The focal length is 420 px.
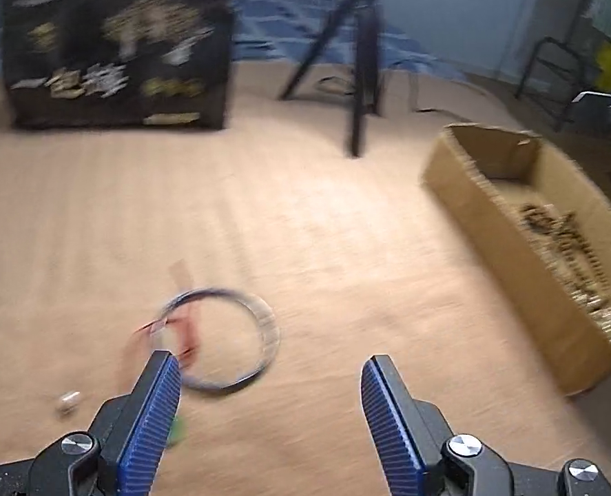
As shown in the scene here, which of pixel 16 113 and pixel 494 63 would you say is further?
pixel 494 63

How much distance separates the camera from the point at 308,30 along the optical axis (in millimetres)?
794

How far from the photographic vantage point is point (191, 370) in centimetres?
22.0

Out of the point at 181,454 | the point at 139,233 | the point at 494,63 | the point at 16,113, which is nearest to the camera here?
the point at 181,454

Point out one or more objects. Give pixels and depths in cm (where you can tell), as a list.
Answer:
- dark printed bag [118,58]: 33.9 cm
- box [552,262]

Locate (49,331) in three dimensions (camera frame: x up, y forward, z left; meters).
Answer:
(-0.049, 0.213, 0.149)

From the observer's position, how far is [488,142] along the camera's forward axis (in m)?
0.41

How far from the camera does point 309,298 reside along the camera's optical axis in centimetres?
27.5

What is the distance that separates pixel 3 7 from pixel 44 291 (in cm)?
28.0

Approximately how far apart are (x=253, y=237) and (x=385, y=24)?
958 mm

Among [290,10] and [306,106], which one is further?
[290,10]

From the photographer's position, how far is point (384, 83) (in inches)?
23.43

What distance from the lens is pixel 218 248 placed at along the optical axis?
29.0 cm

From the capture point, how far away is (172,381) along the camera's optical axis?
4.13 inches

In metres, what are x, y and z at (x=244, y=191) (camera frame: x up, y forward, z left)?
(0.046, 0.341, 0.049)

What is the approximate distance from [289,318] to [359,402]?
0.07 meters

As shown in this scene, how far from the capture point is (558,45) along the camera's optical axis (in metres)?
1.54

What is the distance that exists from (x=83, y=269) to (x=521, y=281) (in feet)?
1.02
